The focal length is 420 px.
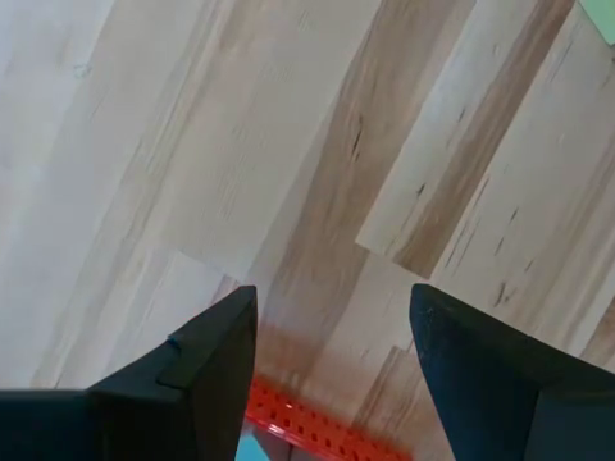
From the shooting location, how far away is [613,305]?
21.5 centimetres

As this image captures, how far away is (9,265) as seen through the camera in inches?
9.36

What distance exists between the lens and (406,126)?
0.219 m

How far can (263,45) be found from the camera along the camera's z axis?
0.222 metres

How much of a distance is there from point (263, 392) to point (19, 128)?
0.202 meters

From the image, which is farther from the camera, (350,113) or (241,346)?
(350,113)

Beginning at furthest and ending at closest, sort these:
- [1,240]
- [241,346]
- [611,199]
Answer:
[1,240] > [611,199] > [241,346]

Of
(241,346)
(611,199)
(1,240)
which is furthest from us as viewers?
(1,240)

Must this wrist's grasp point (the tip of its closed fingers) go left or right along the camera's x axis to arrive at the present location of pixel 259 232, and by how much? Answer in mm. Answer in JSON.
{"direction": "left", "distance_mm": 35}

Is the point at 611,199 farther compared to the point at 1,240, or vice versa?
the point at 1,240

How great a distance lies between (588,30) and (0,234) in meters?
0.339

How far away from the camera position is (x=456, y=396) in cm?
8.2

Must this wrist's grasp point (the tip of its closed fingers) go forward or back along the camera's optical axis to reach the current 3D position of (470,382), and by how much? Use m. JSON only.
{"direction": "back", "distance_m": 0.033}

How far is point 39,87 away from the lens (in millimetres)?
232

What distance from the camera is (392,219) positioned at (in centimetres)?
22.2

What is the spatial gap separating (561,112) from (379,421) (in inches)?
7.46

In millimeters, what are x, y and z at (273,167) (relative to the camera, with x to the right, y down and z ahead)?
(-18, -34, 225)

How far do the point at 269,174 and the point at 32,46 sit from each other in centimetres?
15.4

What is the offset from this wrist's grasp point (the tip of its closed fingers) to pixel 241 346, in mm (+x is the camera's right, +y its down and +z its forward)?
(-22, 4, -25)

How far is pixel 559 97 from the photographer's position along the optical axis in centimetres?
21.3

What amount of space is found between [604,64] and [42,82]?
301mm

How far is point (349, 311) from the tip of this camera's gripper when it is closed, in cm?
11.9

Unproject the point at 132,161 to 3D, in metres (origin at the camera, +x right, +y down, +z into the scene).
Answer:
(-0.098, -0.038, 0.230)

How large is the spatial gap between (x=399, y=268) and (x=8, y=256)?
22.4 centimetres

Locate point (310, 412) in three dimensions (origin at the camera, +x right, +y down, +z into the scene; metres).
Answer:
(0.002, 0.098, 0.221)

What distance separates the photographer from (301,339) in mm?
228

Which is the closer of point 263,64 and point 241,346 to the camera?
point 241,346
